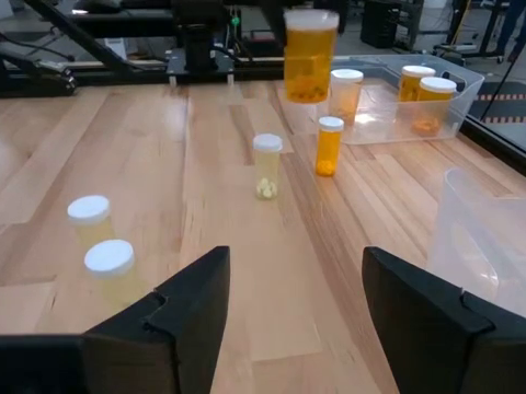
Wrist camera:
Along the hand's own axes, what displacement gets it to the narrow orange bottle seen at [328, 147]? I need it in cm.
Right 5.4 cm / down 2.8 cm / forward 28.8 cm.

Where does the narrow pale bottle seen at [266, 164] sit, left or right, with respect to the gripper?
Left.

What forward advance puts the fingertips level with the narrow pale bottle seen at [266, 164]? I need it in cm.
23.9 cm.

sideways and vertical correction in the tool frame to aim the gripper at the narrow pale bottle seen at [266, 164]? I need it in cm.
Left 1.2 cm / down 3.5 cm.

